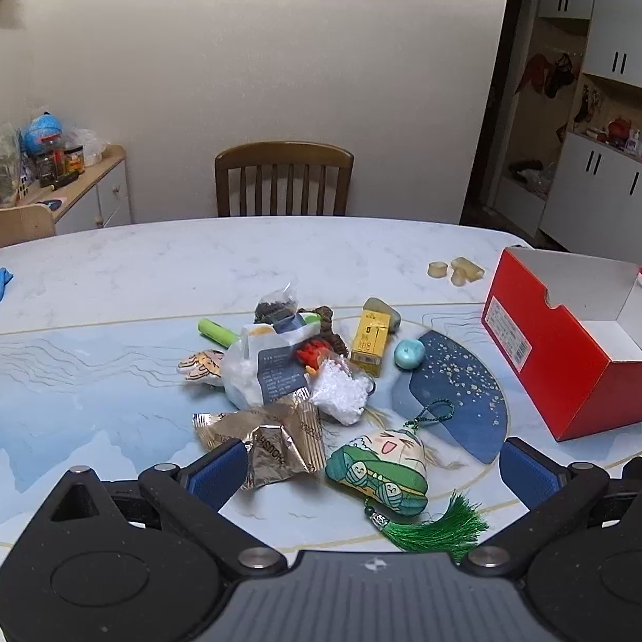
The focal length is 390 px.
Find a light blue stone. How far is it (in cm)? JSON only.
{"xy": [410, 353], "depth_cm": 40.1}
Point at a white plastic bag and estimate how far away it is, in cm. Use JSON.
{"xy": [264, 366], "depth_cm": 32.2}
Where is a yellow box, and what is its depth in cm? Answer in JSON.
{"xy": [371, 337], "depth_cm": 39.5}
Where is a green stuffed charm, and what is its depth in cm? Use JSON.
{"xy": [384, 466], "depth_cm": 27.1}
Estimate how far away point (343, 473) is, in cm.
28.0
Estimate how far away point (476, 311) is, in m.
0.522
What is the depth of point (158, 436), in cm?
29.8
